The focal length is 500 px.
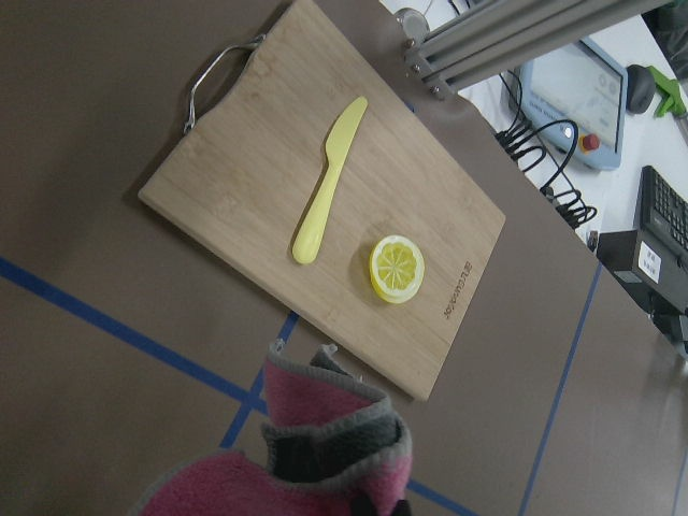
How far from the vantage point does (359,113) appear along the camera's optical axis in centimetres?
46.2

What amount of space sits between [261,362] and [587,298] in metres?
0.50

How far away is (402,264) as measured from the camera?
0.46 m

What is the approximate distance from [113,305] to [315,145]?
0.21m

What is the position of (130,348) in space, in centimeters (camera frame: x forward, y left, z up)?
(35.7, 15.3, -6.3)

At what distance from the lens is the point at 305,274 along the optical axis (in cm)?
42.4

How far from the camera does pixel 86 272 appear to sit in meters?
0.34

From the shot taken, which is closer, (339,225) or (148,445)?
(148,445)

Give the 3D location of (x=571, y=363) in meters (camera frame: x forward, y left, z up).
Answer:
(0.669, -0.303, -0.138)

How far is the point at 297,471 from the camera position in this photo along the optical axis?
0.566 feet

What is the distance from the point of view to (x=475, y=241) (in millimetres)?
550

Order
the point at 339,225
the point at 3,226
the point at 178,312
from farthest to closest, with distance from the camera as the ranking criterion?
the point at 339,225
the point at 178,312
the point at 3,226

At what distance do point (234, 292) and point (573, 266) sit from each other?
49.0 centimetres

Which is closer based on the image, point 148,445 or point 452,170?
point 148,445

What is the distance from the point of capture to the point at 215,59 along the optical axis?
1.292ft

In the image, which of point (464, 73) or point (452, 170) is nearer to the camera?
point (464, 73)

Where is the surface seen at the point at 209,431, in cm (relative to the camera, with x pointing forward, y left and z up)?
(38.7, 10.5, -13.2)

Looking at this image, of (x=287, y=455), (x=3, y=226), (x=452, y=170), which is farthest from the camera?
(x=452, y=170)

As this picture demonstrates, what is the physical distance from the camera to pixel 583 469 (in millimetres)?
672

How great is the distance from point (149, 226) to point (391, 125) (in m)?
0.25

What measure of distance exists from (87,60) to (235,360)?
0.806 feet

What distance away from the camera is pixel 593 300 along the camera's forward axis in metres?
0.71

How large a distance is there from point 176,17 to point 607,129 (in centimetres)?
79.6
